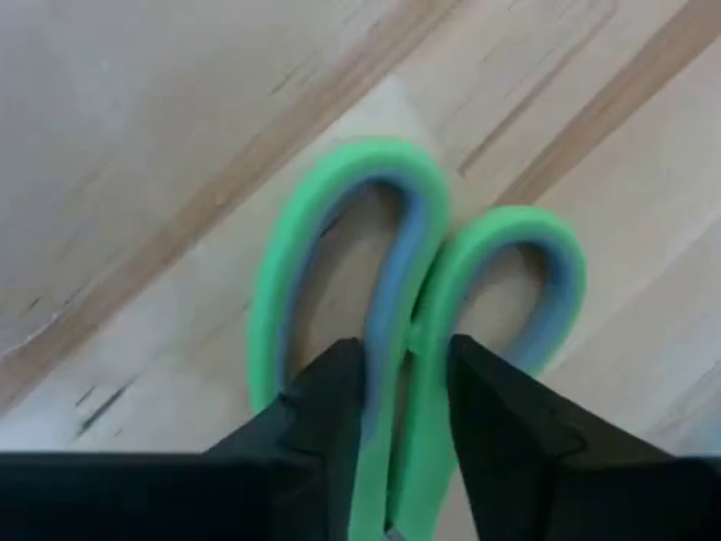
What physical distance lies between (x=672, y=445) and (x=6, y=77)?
170 mm

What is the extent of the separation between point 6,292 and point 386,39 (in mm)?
71

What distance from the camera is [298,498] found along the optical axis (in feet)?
0.144

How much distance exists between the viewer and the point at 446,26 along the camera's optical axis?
81 millimetres

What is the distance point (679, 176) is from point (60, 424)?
5.22 inches

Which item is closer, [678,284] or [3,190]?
[3,190]

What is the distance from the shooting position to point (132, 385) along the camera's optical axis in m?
0.083

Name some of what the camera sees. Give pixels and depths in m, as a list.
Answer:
- handles (400,325): 0.093 m

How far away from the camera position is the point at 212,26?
0.234 ft

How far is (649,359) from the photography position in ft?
0.396

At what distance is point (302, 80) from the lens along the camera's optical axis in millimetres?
77

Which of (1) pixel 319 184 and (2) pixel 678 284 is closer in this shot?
(1) pixel 319 184

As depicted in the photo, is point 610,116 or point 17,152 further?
point 610,116

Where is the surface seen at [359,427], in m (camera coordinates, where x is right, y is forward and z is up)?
(0.000, 0.095, -0.031)

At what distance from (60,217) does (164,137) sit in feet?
0.064

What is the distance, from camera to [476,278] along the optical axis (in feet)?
0.321

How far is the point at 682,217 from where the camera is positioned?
11.0 centimetres

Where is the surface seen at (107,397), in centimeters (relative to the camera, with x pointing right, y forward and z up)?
(-4.3, 8.2, -2.2)
